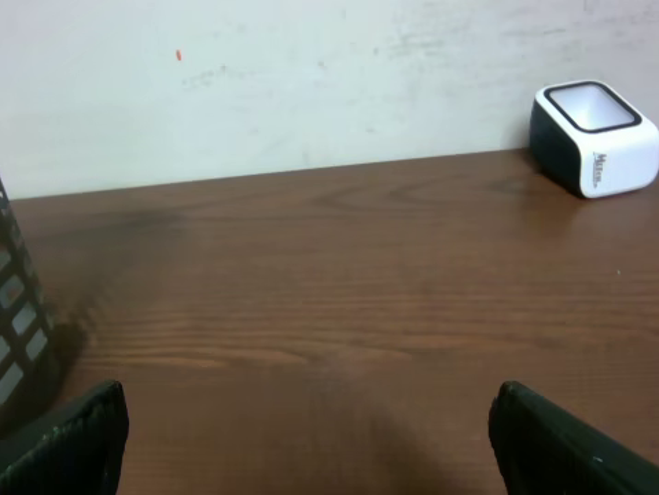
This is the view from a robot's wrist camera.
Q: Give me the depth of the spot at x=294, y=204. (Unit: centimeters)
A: 51.1 cm
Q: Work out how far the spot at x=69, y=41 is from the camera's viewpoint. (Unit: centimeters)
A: 49.8 cm
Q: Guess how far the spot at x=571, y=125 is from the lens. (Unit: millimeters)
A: 453 mm
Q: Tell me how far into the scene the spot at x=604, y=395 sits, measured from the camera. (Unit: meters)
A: 0.279 m
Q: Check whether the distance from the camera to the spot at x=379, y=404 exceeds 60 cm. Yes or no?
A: no
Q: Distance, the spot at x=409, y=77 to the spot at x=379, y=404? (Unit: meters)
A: 0.405 m
